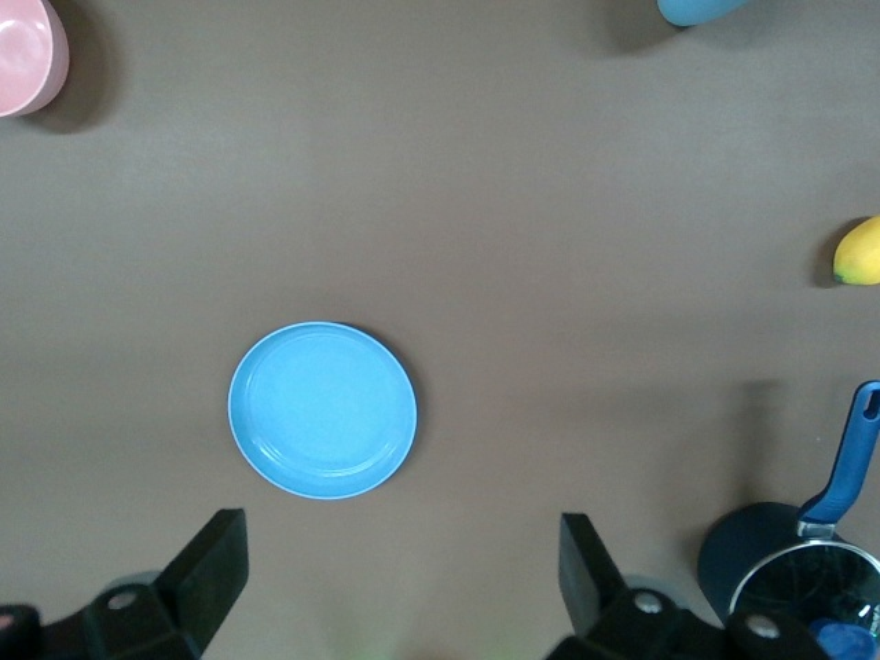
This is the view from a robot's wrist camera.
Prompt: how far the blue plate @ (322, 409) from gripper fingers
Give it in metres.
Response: 0.432 m

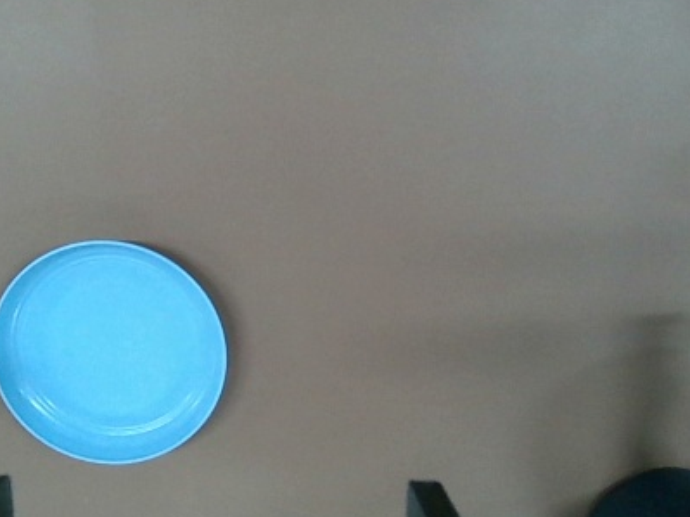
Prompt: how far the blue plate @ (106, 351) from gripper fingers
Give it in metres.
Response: 0.432 m

